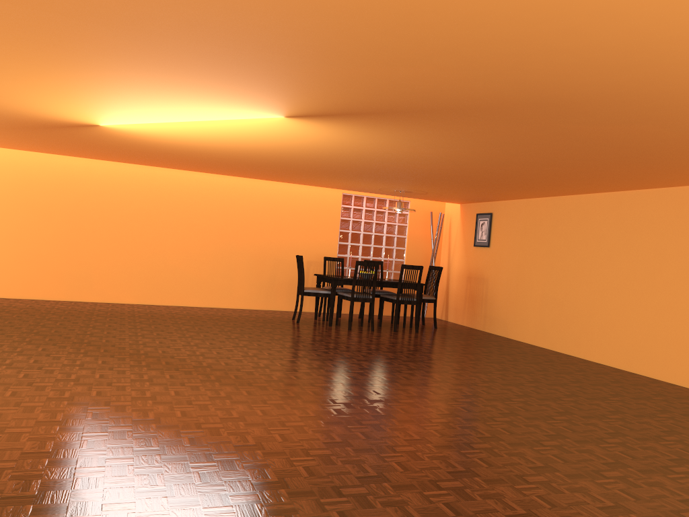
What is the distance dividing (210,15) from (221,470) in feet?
5.67

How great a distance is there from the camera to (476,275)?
26.7ft

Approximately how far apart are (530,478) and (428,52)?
1.83 m

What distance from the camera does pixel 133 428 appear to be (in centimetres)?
277

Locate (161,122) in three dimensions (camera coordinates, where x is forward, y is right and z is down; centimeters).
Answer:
(430, -132, -98)

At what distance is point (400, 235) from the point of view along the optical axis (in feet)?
28.9

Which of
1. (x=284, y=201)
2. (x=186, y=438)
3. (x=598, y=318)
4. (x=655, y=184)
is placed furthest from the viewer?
(x=284, y=201)

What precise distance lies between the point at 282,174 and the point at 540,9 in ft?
16.8

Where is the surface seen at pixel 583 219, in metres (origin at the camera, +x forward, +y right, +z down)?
(6.31, 2.52, -0.41)

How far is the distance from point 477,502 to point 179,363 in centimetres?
262

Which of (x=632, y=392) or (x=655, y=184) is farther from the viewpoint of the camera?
(x=655, y=184)

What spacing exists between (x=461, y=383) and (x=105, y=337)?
9.73ft

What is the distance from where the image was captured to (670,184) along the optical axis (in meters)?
5.14

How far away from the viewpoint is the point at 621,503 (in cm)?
237

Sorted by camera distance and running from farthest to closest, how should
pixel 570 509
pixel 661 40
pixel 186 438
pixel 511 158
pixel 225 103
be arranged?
pixel 511 158, pixel 225 103, pixel 186 438, pixel 570 509, pixel 661 40

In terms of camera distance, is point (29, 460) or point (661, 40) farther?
point (29, 460)

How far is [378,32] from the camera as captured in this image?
2.19 meters

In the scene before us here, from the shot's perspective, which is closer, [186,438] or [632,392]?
[186,438]

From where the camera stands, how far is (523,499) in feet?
7.62

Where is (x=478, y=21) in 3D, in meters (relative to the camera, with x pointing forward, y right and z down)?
(2.01, 0.45, -0.80)

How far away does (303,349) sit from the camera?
531cm

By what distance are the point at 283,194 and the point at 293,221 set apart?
39 centimetres

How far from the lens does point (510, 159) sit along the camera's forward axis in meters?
4.59
